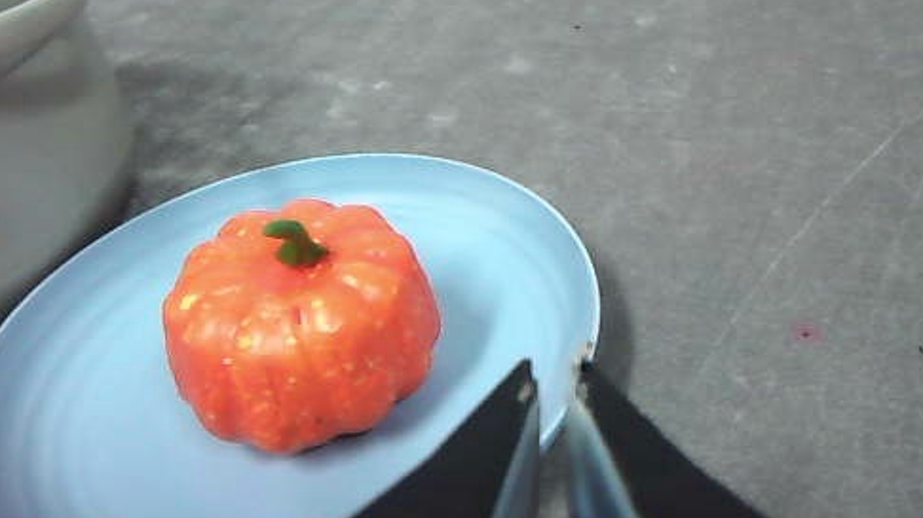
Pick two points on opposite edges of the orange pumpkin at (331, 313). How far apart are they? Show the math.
Actual span ≈ 7.6 cm
Edge pixels: (169, 364), (428, 283)
Apparent span = √((428 - 169)² + (364 - 283)²) = 271 px
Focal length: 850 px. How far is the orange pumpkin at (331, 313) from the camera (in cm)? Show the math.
Distance = focal length · actual span / apparent span = 850 · 7.6 / 271 = 23.8 cm
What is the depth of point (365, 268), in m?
0.250
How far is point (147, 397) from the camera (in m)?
0.287
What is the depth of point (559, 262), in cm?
30.7
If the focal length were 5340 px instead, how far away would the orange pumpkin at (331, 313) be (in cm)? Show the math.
Distance = focal length · actual span / apparent span = 5340 · 7.6 / 271 = 149.8 cm
